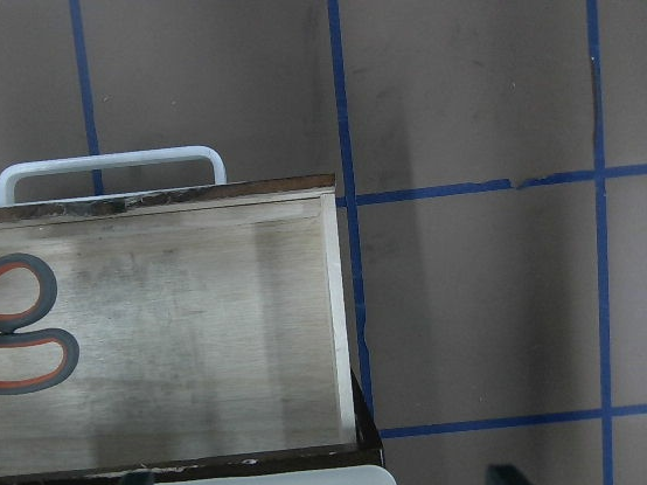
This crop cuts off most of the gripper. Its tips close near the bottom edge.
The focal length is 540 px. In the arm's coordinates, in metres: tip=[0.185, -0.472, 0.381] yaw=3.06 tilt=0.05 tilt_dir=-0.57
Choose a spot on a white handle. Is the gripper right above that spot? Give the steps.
White handle: pixel (14, 172)
Going straight down, the gripper lands at: (306, 330)
Gap right in the image: about -0.213 m
Gap up in the image: about 0.124 m
Image right, in the arm's axes = (cos(yaw), sin(yaw)) = (cos(3.06), sin(3.06)) = (-0.997, 0.082)
Image up, in the arm's axes = (-sin(yaw), cos(yaw)) = (-0.082, -0.997)
Move = gap right * image right + gap up * image up = -0.213 * (-0.997, 0.082) + 0.124 * (-0.082, -0.997) = (0.202, -0.141) m
Target = tip + move = (0.185, -0.472) + (0.202, -0.141) = (0.387, -0.613) m
Length of the move = sqrt(0.202^2 + (-0.141)^2) = 0.246 m
Lined up (within 0.02 m)? 0.246 >= 0.02, so no
